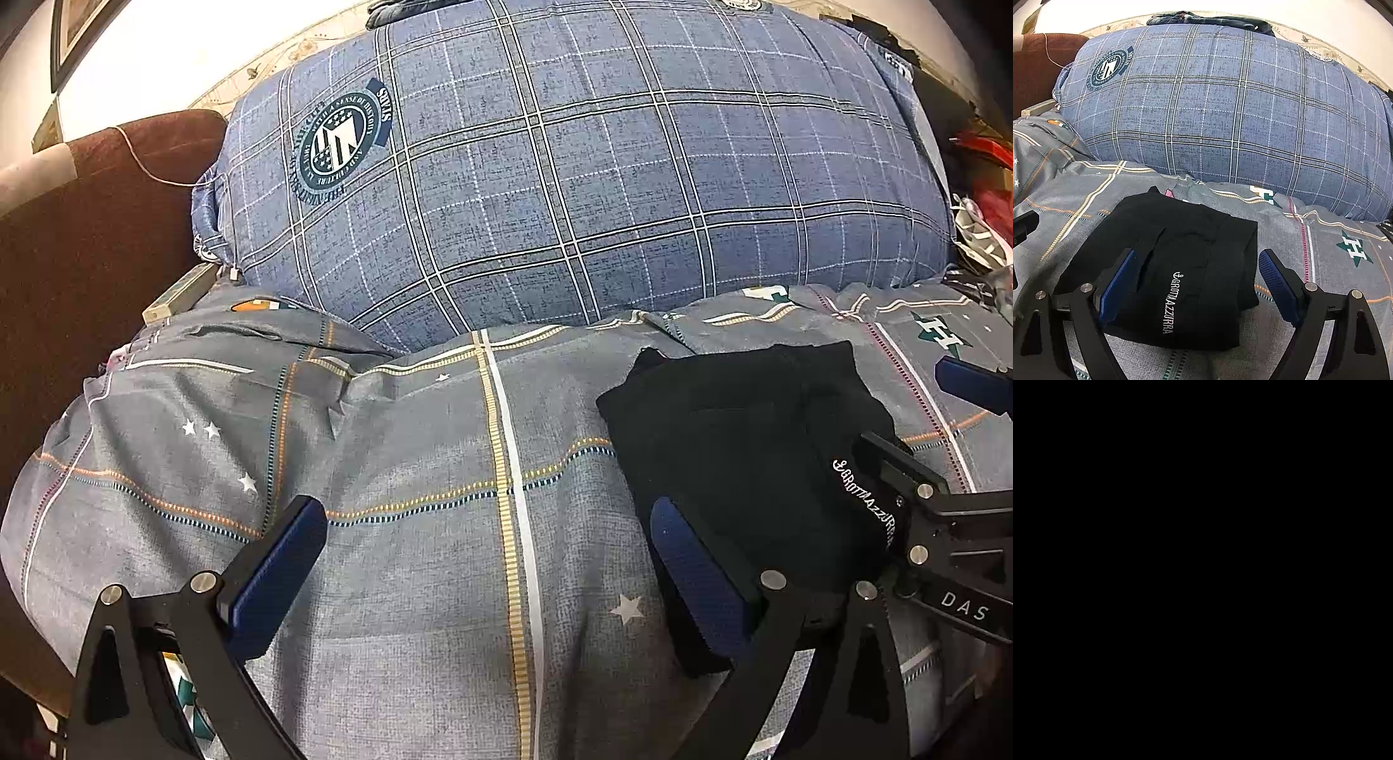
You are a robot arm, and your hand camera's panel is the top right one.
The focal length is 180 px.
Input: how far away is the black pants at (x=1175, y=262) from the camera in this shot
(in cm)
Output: Looks like 16.1 cm.
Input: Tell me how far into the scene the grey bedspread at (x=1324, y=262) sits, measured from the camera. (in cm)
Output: Approximately 22.2 cm.
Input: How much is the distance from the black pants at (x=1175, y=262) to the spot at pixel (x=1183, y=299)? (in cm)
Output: Looks like 3.8 cm.
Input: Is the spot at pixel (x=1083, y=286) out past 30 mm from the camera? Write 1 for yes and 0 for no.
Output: 1
